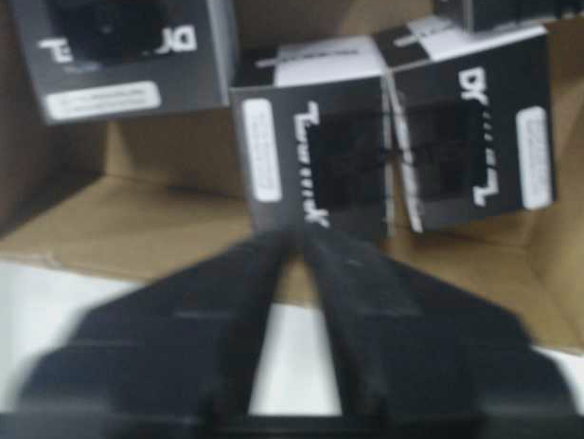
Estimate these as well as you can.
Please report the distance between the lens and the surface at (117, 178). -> Estimated at 10.1 in.
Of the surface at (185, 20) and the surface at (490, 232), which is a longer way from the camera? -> The farther one is the surface at (490, 232).
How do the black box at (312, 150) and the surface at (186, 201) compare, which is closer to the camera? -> Looks like the black box at (312, 150).
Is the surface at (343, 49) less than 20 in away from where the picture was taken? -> yes
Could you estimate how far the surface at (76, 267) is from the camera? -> I'd estimate 7.9 in.
